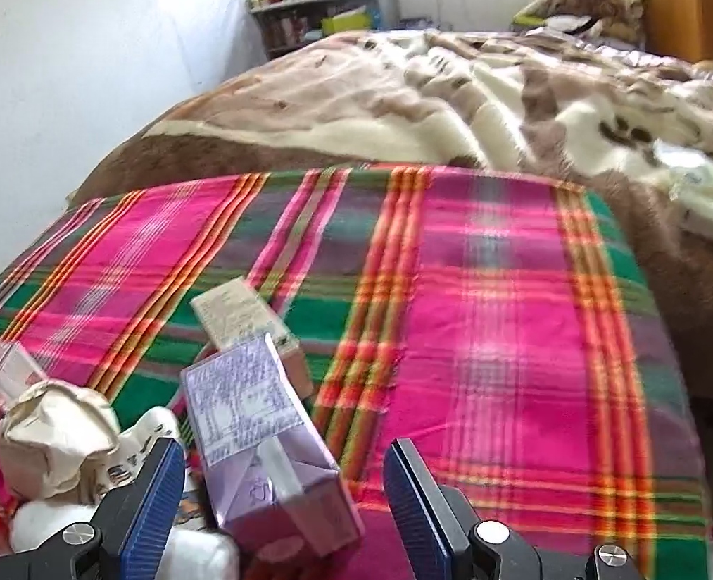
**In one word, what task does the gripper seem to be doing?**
Grasping

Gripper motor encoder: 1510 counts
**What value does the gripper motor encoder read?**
1510 counts

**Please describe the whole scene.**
A surface covered with a pink, green and orange plaid cloth holds a purple box, a smaller beige box, and a cluster of whitish items at the left. Two dark gripper fingers reach in from the bottom of the view. Behind the cloth is what looks like a bed with a brown and cream blanket, next to a pale wall with shelves at the back.

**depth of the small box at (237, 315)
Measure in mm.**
196 millimetres

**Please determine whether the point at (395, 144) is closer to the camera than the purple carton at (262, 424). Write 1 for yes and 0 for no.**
0

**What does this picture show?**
A two-fingered gripper is held over a bright plaid cloth with a purple box and other small items on it, with a blanket-covered bed behind.

